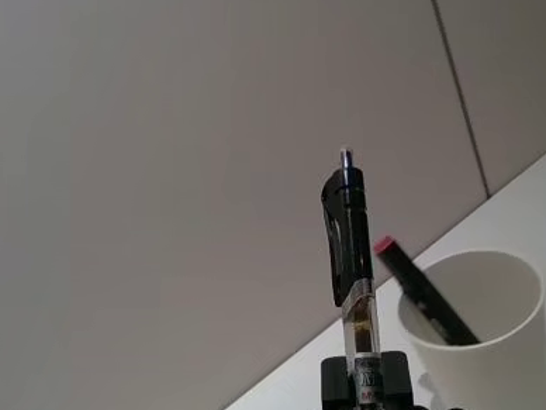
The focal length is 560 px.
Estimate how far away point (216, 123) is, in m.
0.428
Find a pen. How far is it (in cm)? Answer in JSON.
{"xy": [345, 188], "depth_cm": 18.9}
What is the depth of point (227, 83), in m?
0.429
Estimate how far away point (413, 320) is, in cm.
33.7
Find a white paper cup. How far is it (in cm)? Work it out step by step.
Location: (498, 378)
Edges: (435, 385), (545, 324)
Apparent size = sqrt((545 - 435)**2 + (385 - 324)**2) = 126 px
Physical size ~ 7.2 cm
Distance = focal length * physical size / apparent size = 560 * 7.2 / 126 = 32.0 cm
